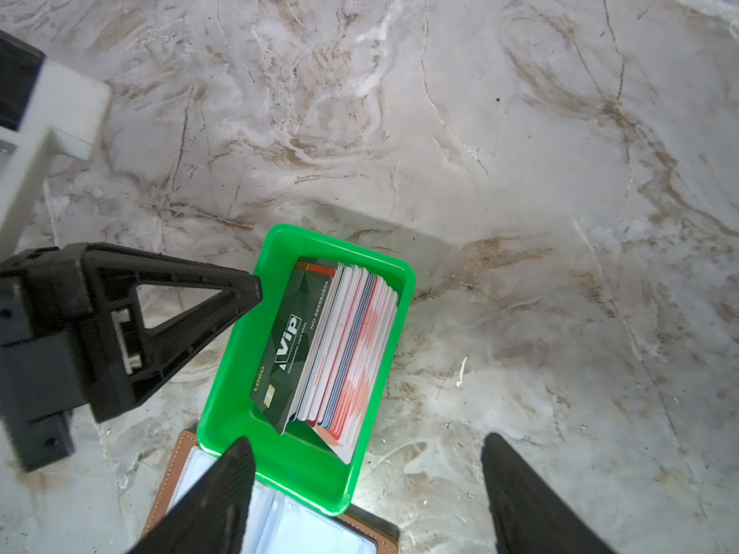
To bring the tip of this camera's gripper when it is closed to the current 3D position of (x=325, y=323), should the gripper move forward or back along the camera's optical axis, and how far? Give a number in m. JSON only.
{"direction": "forward", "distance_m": 0.081}

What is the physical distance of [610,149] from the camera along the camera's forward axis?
20.8cm

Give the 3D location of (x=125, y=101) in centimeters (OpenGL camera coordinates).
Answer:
(-22.2, 15.0, -28.0)

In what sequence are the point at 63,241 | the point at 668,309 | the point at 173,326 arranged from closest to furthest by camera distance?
1. the point at 173,326
2. the point at 668,309
3. the point at 63,241

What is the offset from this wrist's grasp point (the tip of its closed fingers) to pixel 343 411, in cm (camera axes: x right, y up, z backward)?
(-1.3, -1.9, -7.5)

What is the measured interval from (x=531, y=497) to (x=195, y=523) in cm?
7.2

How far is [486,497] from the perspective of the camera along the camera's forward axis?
0.187 m

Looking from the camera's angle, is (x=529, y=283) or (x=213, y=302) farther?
(x=529, y=283)

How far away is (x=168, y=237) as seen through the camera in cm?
25.1

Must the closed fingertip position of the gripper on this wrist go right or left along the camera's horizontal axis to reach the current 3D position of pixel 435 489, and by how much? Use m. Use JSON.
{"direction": "right", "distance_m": 0.042}

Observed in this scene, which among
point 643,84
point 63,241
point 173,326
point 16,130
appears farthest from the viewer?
point 63,241

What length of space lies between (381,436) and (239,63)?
11.91 inches

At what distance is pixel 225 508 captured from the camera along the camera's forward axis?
0.077 metres

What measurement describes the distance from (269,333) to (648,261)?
243 mm

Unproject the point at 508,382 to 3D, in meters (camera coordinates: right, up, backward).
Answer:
(0.087, -0.062, -0.196)

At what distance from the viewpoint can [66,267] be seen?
116 mm

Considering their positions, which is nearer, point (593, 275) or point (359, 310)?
point (359, 310)

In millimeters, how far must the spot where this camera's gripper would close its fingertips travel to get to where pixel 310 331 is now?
91

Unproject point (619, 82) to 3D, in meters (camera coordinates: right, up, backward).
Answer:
(0.173, 0.126, -0.214)

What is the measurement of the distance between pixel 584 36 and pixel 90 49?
0.435 m

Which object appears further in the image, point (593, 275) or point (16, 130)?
point (593, 275)

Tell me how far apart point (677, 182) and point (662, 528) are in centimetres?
19.2

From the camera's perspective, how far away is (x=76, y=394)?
0.117 meters

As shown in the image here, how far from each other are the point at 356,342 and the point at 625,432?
165 mm

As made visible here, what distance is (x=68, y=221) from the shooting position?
26.9 cm

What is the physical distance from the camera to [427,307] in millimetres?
211

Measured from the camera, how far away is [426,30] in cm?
24.4
